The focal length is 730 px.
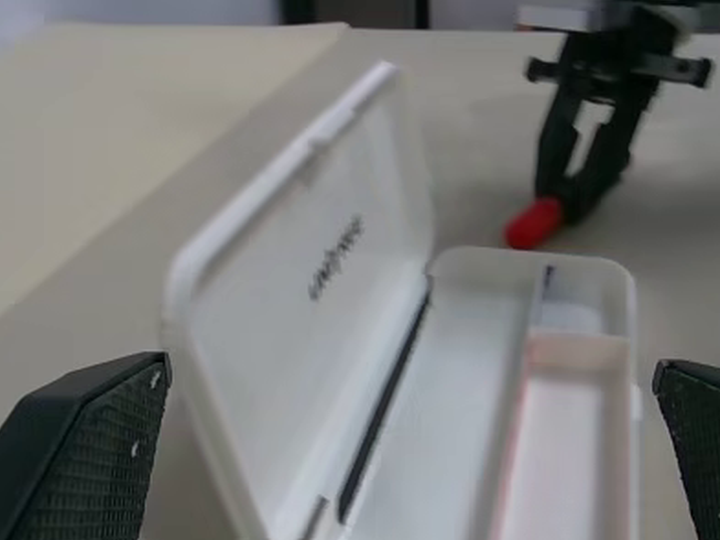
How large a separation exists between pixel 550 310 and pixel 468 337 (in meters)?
0.036

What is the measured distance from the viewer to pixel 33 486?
0.062 m

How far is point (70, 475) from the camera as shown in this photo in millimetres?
67

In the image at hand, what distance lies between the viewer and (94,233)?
1.240 ft

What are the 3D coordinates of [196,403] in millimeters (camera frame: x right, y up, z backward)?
(-32, -26, -139)

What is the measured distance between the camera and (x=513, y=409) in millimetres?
237

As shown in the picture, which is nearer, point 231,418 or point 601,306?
point 231,418

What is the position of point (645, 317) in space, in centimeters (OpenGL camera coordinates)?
(11.2, -1.9, -27.9)

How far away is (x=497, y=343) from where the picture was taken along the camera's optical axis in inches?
10.68

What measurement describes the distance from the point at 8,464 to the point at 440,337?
21.8cm

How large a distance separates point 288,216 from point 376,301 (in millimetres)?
71

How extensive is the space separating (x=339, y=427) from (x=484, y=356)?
0.079m

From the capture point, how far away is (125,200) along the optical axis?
0.410 m

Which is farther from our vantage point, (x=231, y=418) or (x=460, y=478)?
(x=460, y=478)

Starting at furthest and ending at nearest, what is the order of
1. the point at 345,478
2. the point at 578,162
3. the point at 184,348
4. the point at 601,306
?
the point at 578,162, the point at 601,306, the point at 345,478, the point at 184,348

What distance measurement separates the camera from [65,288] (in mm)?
334

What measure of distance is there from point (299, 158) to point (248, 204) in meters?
0.033

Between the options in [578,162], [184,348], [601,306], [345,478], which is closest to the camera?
[184,348]

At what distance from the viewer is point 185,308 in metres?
0.128

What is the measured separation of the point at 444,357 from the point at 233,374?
126 mm

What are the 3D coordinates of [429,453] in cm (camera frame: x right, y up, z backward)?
(2.2, -5.9, -22.6)

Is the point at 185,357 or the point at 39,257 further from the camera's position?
the point at 39,257

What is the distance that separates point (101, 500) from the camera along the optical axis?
74 mm
